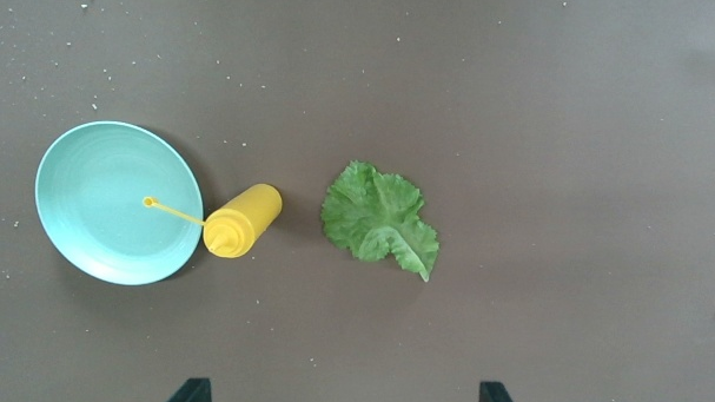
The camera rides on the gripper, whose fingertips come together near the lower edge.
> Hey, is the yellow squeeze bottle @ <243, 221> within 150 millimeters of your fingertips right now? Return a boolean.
false
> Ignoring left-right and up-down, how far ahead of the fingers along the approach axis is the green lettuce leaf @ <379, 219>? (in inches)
16
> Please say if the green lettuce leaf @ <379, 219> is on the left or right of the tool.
right
